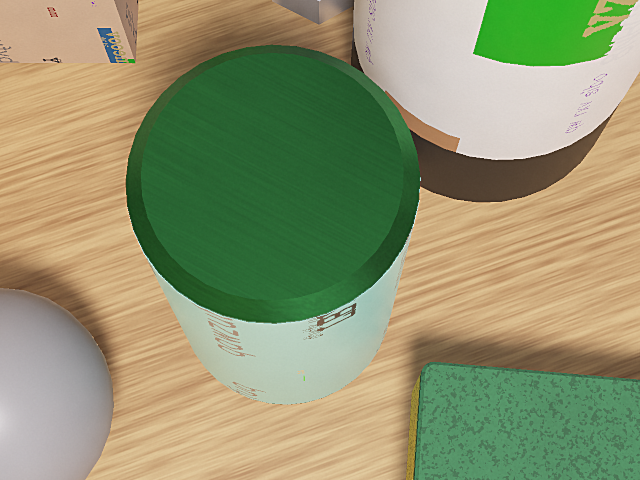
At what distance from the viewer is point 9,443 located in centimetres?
30.4

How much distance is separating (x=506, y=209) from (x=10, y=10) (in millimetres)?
169

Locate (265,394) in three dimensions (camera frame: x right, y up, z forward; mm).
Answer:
(-16, -45, 348)

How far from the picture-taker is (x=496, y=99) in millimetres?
309

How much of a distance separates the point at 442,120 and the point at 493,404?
0.081 metres

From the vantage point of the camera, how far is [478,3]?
266 mm

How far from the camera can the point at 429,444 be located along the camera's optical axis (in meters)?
0.326

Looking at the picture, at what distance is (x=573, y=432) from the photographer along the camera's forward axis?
327 millimetres

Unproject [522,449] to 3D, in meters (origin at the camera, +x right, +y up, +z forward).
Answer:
(0.056, -0.058, 0.325)

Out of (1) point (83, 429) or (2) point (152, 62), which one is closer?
(1) point (83, 429)

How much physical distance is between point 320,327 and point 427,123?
0.312ft

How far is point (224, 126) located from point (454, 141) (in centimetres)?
9.9

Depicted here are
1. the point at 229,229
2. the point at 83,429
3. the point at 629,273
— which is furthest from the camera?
the point at 629,273

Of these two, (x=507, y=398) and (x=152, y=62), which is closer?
(x=507, y=398)

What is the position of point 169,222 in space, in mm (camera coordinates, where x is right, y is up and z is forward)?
(-33, 4, 257)

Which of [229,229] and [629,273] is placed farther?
[629,273]

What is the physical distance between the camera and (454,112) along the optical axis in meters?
0.324

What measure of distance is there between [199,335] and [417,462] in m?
0.073

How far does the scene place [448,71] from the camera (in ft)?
0.996

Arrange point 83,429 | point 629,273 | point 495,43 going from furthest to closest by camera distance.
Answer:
point 629,273
point 83,429
point 495,43

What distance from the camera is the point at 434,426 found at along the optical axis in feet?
1.073

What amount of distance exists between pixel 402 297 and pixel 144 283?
0.083m

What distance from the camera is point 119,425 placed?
1.202 ft
